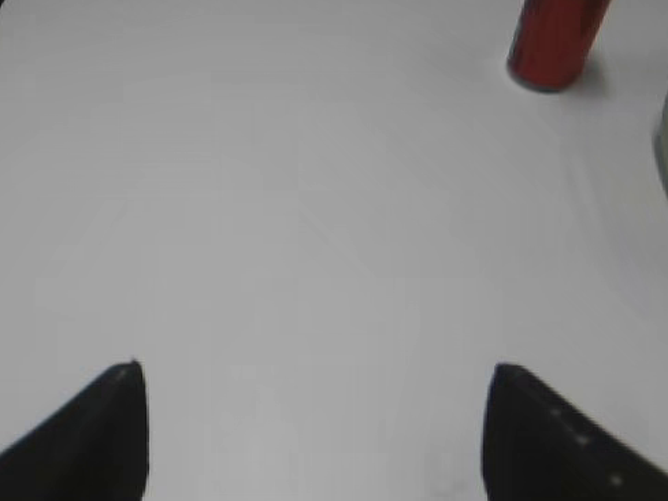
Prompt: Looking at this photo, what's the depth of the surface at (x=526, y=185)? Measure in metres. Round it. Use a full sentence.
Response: Relative to the camera, the surface at (x=526, y=185) sits at a depth of 0.46 m.

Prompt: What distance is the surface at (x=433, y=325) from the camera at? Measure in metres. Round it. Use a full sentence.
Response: The surface at (x=433, y=325) has a depth from the camera of 0.40 m.

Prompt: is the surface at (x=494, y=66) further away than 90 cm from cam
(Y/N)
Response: N

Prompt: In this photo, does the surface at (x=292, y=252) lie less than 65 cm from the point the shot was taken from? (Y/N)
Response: Y

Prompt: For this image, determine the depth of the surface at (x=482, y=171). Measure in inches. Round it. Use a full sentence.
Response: The range from the camera to the surface at (x=482, y=171) is 18 in.

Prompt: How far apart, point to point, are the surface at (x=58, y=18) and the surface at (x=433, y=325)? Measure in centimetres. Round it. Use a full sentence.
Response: The surface at (x=58, y=18) and the surface at (x=433, y=325) are 43 cm apart.

